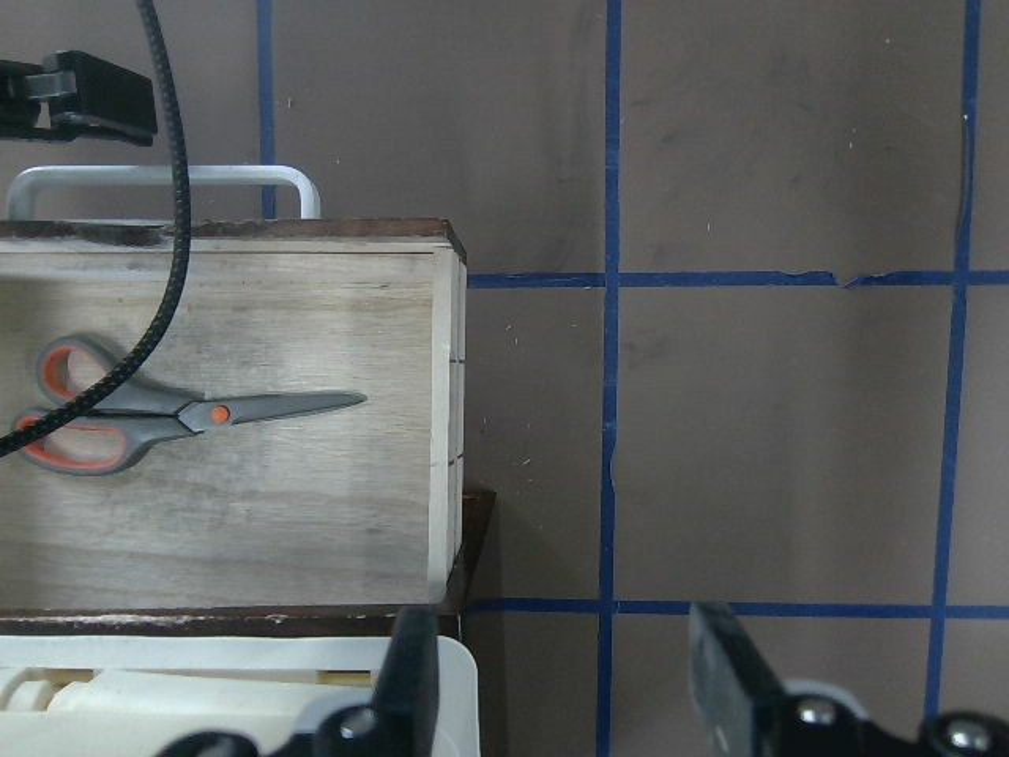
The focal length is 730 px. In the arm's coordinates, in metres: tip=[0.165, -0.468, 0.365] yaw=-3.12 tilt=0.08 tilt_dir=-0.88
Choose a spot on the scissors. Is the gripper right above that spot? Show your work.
Scissors: pixel (137, 417)
Going straight down, the gripper lands at: (555, 439)
Offset right in the image ≈ -0.237 m
Offset up in the image ≈ 0.032 m
Image right, in the arm's axes = (cos(yaw), sin(yaw)) = (cos(-3.12), sin(-3.12)) = (-1.000, -0.022)
Image up, in the arm's axes = (-sin(yaw), cos(yaw)) = (0.022, -1.000)
Move = offset right × image right + offset up × image up = -0.237 × (-1.000, -0.022) + 0.032 × (0.022, -1.000) = (0.238, -0.027) m
New position = tip + move = (0.165, -0.468) + (0.238, -0.027) = (0.403, -0.495) m
Distance to move = √(0.238² + (-0.027)²) = 0.240 m
Lined up (within 0.02 m)? 0.240 ≥ 0.02, so no
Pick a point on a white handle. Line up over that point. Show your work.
White handle: pixel (29, 182)
Going straight down, the gripper lands at: (555, 439)
Offset right in the image ≈ -0.312 m
Offset up in the image ≈ 0.173 m
Image right, in the arm's axes = (cos(yaw), sin(yaw)) = (cos(-3.12), sin(-3.12)) = (-1.000, -0.022)
Image up, in the arm's axes = (-sin(yaw), cos(yaw)) = (0.022, -1.000)
Move = offset right × image right + offset up × image up = -0.312 × (-1.000, -0.022) + 0.173 × (0.022, -1.000) = (0.316, -0.166) m
New position = tip + move = (0.165, -0.468) + (0.316, -0.166) = (0.481, -0.634) m
Distance to move = √(0.316² + (-0.166)²) = 0.357 m
Lined up before the move (within 0.02 m)? 0.357 ≥ 0.02, so no
